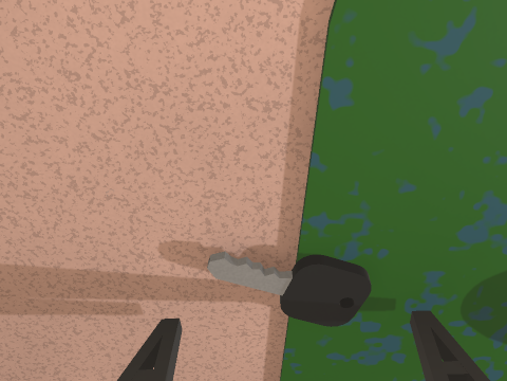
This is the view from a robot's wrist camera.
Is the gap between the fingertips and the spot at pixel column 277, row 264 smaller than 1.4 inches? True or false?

True.

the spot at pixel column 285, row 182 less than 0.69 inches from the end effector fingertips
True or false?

False.

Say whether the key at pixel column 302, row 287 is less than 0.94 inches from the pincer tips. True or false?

True.

